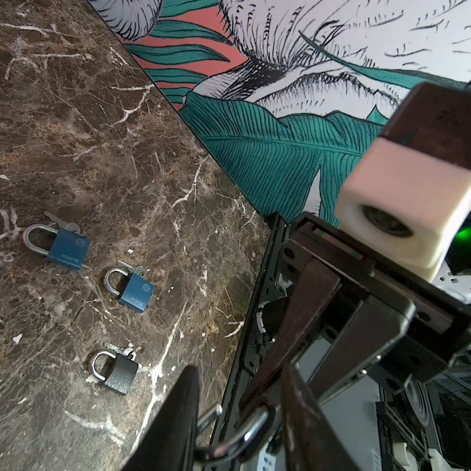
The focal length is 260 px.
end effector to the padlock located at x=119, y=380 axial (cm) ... 12.7
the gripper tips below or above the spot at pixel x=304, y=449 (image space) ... above
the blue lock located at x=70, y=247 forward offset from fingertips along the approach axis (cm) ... 20.0
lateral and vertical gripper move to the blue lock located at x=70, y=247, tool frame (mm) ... 186 left / 67 down
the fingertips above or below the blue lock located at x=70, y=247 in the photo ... below
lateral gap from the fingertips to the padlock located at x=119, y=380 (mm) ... 124 left
